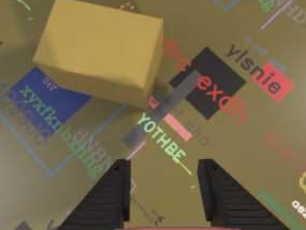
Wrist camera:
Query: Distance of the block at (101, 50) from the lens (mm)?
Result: The block at (101, 50) sits about 190 millimetres away.
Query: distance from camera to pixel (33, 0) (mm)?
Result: It's 261 millimetres away.
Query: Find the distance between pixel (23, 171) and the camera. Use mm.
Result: The depth is 233 millimetres.
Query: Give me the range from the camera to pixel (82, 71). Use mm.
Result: About 187 millimetres from the camera.
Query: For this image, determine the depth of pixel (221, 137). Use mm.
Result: It's roughly 235 millimetres from the lens.
